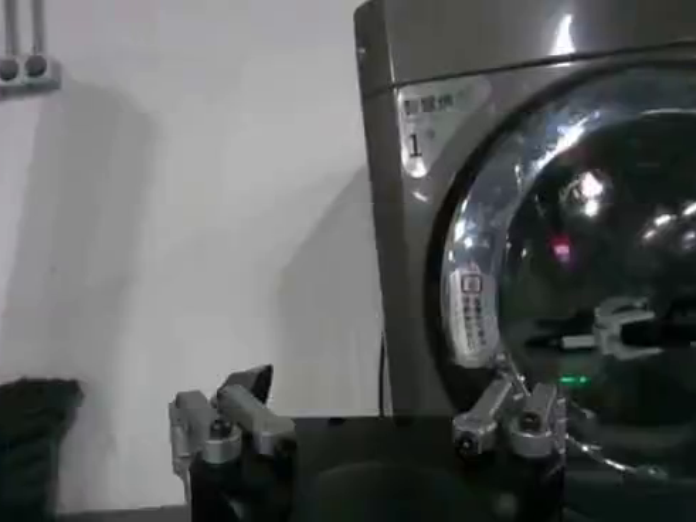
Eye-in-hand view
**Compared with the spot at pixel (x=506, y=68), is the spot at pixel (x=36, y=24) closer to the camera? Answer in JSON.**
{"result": false}

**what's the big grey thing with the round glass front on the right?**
a front-loading laundry machine

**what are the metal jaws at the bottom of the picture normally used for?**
they're used for gripping and holding things.

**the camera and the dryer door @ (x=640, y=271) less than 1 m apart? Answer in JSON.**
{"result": true}

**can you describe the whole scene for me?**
a grey machine with a round, shiny window stands on the right against a plain white wall. metal gripper parts stick up along the bottom, and something dark sits in the lower left corner. there are also a couple of pipes running down the wall at the top left.

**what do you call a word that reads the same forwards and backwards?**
it's called a palindrome.

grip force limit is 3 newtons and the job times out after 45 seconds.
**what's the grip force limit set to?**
3 newtons

